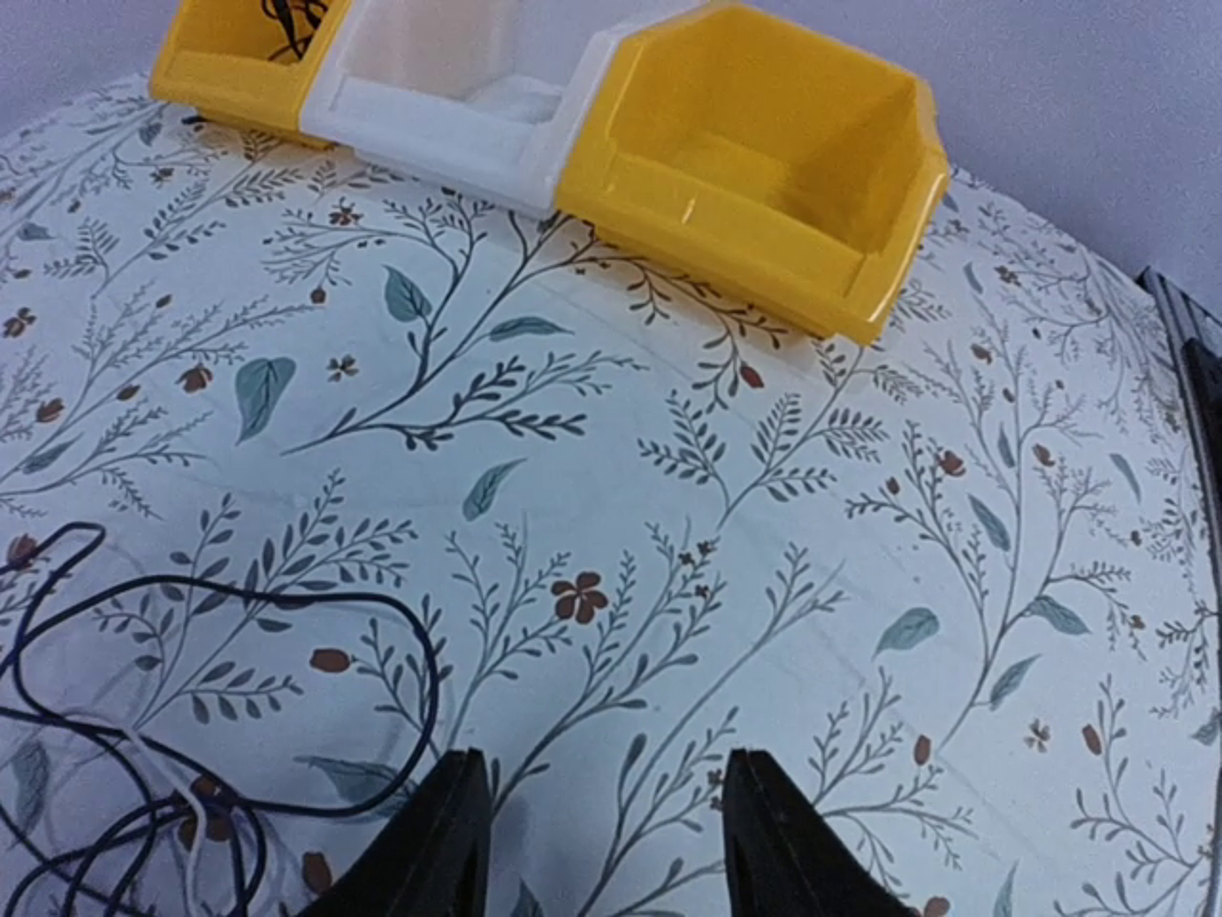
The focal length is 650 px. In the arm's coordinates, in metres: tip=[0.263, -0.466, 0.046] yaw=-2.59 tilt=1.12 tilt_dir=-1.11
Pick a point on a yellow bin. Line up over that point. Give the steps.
Yellow bin: at (753, 153)
Spot straight below the gripper: (571, 809)
Error right in the picture ≈ 0.090 m
Error up in the picture ≈ 0.314 m
Picture right, in the arm's axes = (cos(yaw), sin(yaw)) = (cos(-2.59), sin(-2.59)) = (-0.852, -0.524)
Picture up, in the arm's axes = (-sin(yaw), cos(yaw)) = (0.524, -0.852)
Move = error right × picture right + error up × picture up = 0.090 × (-0.852, -0.524) + 0.314 × (0.524, -0.852) = (0.088, -0.315) m
New position = tip + move = (0.263, -0.466) + (0.088, -0.315) = (0.351, -0.781) m
Distance to move = √(0.088² + (-0.315)²) = 0.327 m
Lined up to begin with (within 0.02 m)? 0.327 ≥ 0.02, so no
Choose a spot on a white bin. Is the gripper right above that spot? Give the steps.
White bin: at (516, 90)
Spot straight below the gripper: (571, 809)
Error right in the picture ≈ -0.044 m
Error up in the picture ≈ 0.346 m
Picture right, in the arm's axes = (cos(yaw), sin(yaw)) = (cos(-2.59), sin(-2.59)) = (-0.852, -0.524)
Picture up, in the arm's axes = (-sin(yaw), cos(yaw)) = (0.524, -0.852)
Move = error right × picture right + error up × picture up = -0.044 × (-0.852, -0.524) + 0.346 × (0.524, -0.852) = (0.219, -0.272) m
New position = tip + move = (0.263, -0.466) + (0.219, -0.272) = (0.482, -0.738) m
Distance to move = √(0.219² + (-0.272)²) = 0.349 m
Lined up (within 0.02 m)? 0.349 ≥ 0.02, so no
